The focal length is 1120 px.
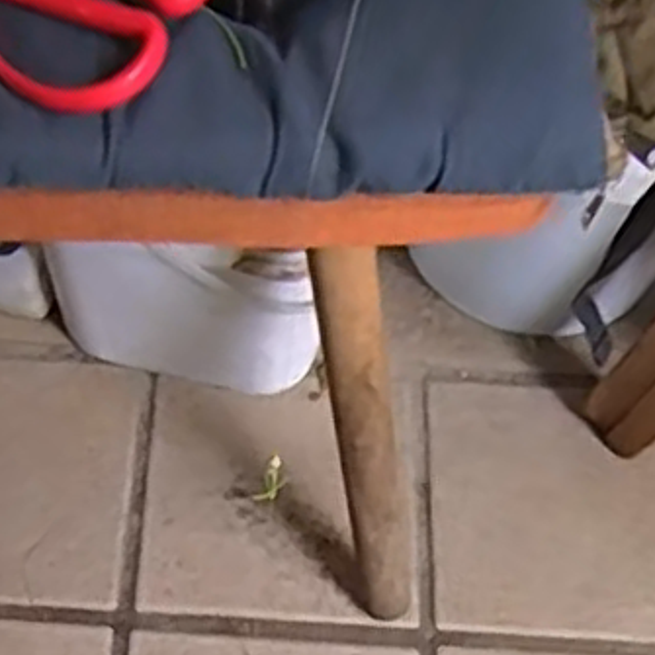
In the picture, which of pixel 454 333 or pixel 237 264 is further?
pixel 454 333

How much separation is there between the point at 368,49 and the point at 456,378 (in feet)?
1.588

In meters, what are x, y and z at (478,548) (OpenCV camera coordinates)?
(0.107, 0.160, 0.815)

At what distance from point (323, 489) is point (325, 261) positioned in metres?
0.282

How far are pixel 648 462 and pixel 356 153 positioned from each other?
50.7 cm

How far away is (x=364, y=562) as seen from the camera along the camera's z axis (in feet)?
2.377

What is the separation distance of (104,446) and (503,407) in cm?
30.9

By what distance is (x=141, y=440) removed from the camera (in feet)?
2.744

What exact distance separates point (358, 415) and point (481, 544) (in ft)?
0.701

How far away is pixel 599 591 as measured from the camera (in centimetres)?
80.5

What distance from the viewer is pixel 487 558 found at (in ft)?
2.664

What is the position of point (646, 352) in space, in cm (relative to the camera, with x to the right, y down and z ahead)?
(21.9, 1.9, 80.0)

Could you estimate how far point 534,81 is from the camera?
0.455 meters

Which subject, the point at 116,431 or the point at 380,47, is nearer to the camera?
the point at 380,47

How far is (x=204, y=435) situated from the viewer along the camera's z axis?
33.21 inches

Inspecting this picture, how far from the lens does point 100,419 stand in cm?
84.4

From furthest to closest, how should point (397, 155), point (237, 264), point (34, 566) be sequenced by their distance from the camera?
1. point (34, 566)
2. point (237, 264)
3. point (397, 155)

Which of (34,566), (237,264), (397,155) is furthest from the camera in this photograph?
(34,566)

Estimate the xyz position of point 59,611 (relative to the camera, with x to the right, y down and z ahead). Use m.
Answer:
(-0.187, 0.198, 0.759)

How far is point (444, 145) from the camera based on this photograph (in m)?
0.446

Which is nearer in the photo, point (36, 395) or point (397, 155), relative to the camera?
point (397, 155)

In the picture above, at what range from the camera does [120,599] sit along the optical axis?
0.767 metres

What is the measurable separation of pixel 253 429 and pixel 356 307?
0.256m
